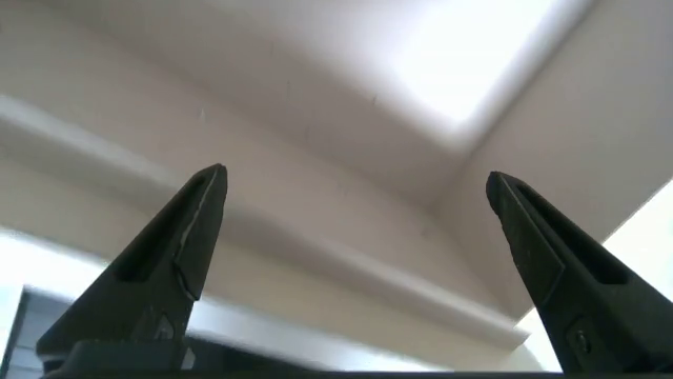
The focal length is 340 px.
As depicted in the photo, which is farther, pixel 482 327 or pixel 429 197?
pixel 429 197

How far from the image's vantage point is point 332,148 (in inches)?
11.01

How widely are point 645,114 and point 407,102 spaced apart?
14.3 cm

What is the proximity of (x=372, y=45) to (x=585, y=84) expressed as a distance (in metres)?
0.143

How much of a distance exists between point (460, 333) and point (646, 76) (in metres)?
0.179

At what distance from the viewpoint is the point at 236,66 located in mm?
247

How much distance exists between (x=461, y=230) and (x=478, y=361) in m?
0.099

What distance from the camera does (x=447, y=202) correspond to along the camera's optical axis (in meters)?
0.286

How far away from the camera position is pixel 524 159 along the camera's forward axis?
0.790ft

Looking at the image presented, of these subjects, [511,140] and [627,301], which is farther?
[511,140]

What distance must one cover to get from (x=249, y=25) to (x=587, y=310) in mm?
241

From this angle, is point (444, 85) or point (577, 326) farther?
point (444, 85)

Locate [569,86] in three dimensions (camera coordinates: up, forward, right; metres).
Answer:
(0.070, 0.232, 0.159)

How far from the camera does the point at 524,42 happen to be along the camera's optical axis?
25.7 cm

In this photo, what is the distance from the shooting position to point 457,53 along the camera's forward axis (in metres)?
0.259

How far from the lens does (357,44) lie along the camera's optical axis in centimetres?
25.0

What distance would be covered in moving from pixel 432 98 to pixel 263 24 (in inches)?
5.42

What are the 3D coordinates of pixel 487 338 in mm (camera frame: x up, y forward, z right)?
(-88, 205, 91)

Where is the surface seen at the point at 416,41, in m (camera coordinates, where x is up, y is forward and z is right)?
(0.109, 0.253, 0.060)

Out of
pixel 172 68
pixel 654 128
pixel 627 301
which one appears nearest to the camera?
pixel 627 301

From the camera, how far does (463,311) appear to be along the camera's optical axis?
0.199 m

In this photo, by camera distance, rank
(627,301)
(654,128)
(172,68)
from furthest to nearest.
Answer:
1. (172,68)
2. (654,128)
3. (627,301)

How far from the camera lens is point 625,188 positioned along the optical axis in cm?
18.0
